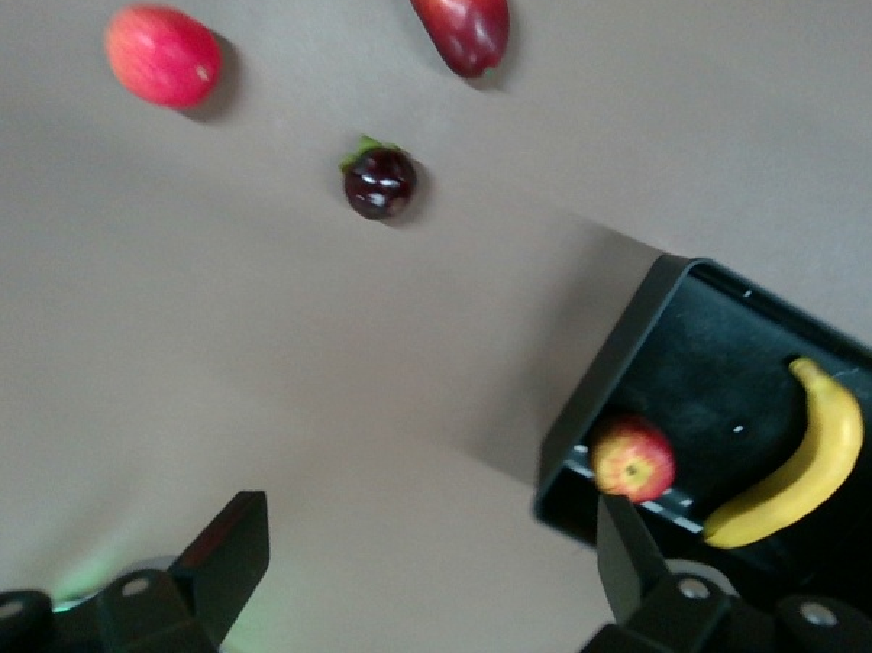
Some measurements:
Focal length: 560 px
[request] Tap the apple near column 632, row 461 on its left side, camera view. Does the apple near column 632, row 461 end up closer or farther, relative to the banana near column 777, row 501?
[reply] Closer
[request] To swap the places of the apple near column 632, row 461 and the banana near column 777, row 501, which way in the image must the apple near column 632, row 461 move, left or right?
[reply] Right
